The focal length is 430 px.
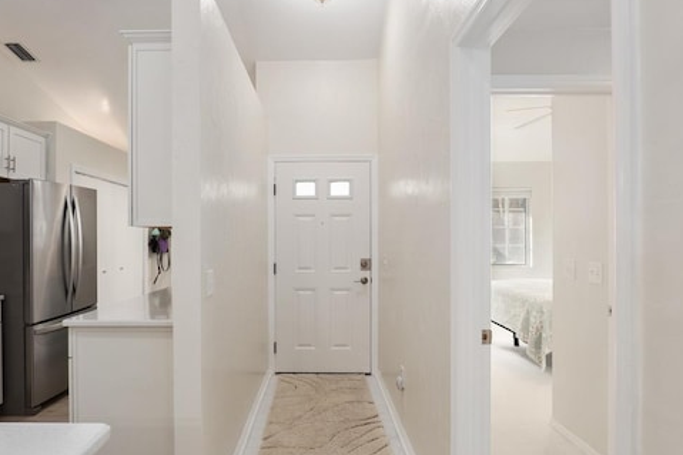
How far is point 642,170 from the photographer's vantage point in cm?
74

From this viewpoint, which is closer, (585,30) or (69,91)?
(585,30)

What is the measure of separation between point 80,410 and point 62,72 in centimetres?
343

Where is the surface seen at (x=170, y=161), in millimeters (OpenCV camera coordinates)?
(-800, -304, 1941)

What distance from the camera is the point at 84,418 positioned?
197 centimetres

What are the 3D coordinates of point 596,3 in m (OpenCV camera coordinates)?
(1.27, -1.12, 2.25)

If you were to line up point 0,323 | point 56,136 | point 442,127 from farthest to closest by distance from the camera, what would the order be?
point 56,136, point 0,323, point 442,127

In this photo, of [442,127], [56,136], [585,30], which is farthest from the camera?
[56,136]

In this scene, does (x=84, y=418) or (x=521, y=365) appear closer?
(x=84, y=418)

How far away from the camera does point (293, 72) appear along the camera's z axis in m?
4.13

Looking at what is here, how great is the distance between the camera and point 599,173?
8.34 ft

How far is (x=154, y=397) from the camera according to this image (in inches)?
77.5

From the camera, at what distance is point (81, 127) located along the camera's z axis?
4859mm

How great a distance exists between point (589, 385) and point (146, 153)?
2732 mm

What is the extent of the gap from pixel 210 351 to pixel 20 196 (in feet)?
7.44

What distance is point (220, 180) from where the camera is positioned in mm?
2117

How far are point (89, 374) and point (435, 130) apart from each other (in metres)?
1.99

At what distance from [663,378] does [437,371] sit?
4.16 ft

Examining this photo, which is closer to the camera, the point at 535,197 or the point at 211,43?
the point at 211,43

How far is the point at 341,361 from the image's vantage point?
4.03 metres

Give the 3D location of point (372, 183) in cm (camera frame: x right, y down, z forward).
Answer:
(29, -42, 410)

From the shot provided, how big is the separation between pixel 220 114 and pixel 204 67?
331 mm

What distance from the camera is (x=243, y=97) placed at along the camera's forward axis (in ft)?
9.08
